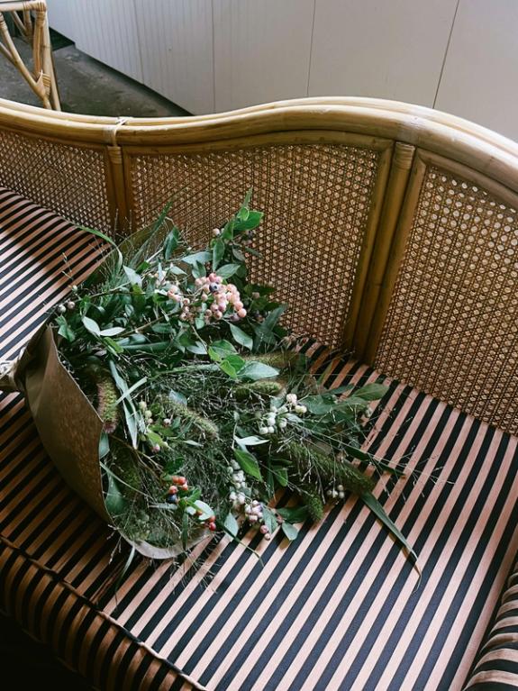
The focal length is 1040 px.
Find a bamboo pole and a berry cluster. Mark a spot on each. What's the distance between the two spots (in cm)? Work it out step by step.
Bamboo pole: at (384, 245), depth ~ 150.5 cm
Berry cluster: at (278, 415), depth ~ 145.0 cm
Difference in the image plane ~ 28.8 cm
Depth difference = 150.5 - 145.0 = 5.5 cm
Distance = sqrt(difference in the image plane**2 + depth difference**2) = sqrt(28.8**2 + 5.5**2) = 29.3 cm
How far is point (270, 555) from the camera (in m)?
1.407
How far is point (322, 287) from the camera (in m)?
1.624
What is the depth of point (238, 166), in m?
1.577
